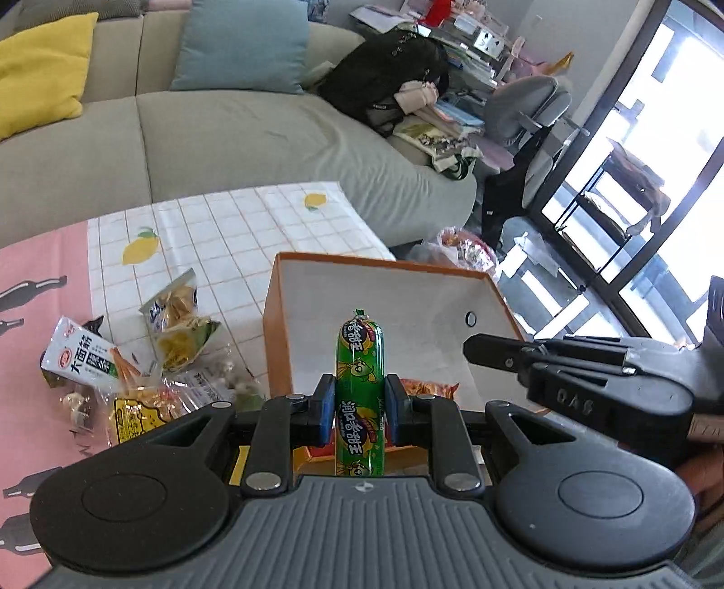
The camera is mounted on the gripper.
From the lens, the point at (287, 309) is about 41 cm away.
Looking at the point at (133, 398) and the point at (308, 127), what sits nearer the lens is the point at (133, 398).
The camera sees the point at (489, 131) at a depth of 113 cm.
